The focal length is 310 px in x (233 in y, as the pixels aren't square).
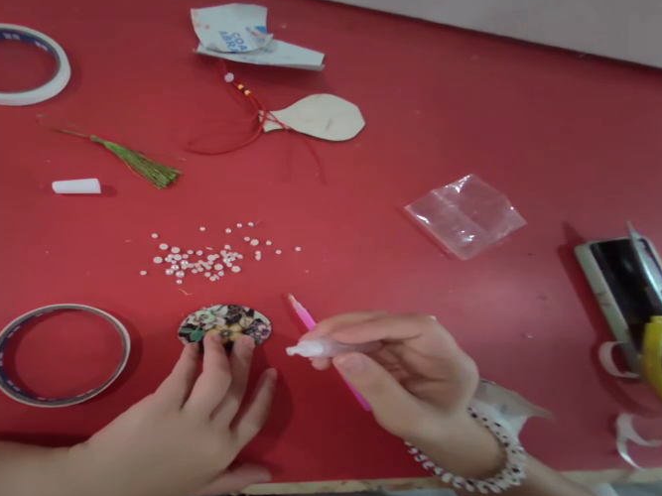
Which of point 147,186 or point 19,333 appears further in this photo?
point 147,186

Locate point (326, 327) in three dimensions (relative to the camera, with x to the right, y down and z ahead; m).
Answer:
(-0.002, 0.057, 0.173)

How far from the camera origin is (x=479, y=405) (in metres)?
0.283

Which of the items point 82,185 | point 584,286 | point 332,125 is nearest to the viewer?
point 82,185

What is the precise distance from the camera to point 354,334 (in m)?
0.162

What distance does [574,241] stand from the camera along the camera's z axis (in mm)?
426

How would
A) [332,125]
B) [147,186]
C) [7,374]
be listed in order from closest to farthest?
[7,374] → [147,186] → [332,125]

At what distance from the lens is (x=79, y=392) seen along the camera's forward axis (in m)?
0.146

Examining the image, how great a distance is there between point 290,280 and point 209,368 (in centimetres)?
11.2

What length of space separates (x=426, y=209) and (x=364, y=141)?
10.3 centimetres

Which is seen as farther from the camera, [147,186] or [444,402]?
[147,186]

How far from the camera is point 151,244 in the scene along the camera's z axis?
0.206 metres

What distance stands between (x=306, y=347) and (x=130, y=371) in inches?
4.99

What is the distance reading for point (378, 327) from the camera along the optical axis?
0.166m

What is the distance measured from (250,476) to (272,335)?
11.7cm

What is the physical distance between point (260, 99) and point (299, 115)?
3.9 cm

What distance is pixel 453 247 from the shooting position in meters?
0.344

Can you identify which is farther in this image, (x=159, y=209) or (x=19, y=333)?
(x=159, y=209)

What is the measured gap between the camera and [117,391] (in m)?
0.159

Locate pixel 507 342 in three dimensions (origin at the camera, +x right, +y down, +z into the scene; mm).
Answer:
(144, 112, 331)

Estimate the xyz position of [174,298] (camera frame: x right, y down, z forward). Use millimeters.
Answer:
(-108, 46, 200)

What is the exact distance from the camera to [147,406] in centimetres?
12.8

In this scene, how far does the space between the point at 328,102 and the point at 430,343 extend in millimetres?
295
